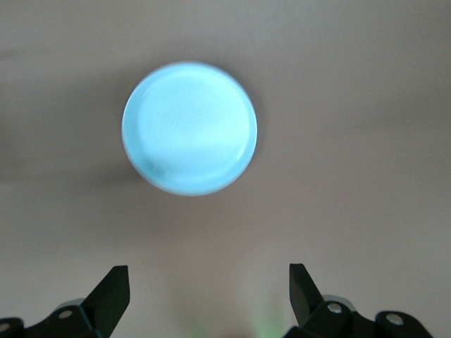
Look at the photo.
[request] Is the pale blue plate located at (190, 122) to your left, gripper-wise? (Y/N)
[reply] Y
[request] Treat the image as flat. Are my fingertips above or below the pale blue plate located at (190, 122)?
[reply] below
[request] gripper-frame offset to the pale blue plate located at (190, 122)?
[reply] left: 3.8 cm / up: 10.0 cm / forward: 23.0 cm
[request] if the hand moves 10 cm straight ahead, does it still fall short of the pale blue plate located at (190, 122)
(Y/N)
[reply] Y
